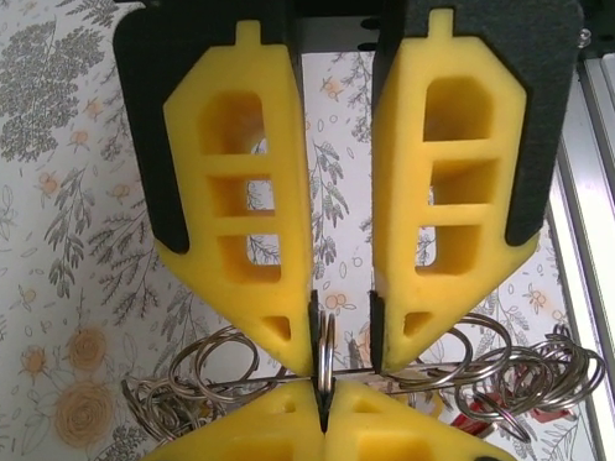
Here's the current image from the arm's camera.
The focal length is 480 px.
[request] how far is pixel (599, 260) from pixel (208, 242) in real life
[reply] 300 mm.
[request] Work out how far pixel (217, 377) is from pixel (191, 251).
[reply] 245 mm.
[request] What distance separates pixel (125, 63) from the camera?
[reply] 74 mm.
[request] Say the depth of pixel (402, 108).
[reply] 74 mm.
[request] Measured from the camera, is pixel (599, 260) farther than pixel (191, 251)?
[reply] Yes.
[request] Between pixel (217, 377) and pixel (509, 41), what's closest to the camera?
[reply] Pixel (509, 41).
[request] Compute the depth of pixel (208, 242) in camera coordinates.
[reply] 84 mm.
